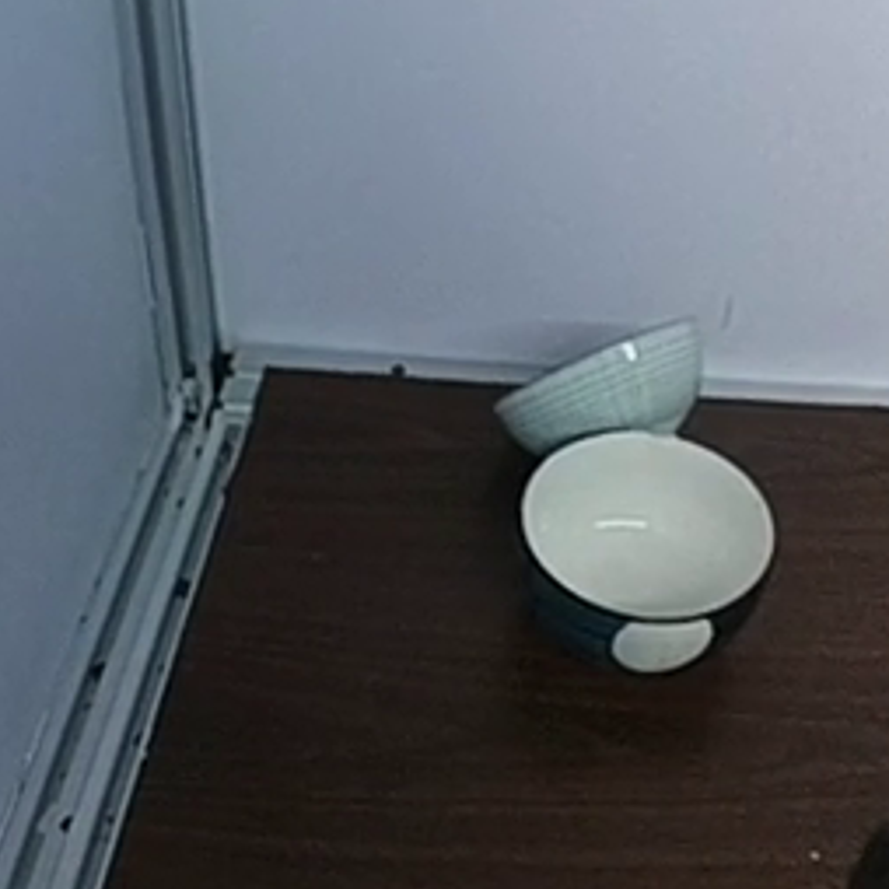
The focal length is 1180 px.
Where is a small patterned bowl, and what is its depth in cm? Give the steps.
Location: (631, 383)
Edges: (517, 440), (701, 364)
Span in pixels = sqrt((701 - 517)**2 + (440 - 364)**2) = 199 px
Real span ~ 9.8 cm
Distance from the camera = focal length * real span / span in pixels = 1180 * 9.8 / 199 = 58.1 cm
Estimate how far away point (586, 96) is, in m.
0.60
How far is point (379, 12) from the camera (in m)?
0.59
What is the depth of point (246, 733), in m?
0.47
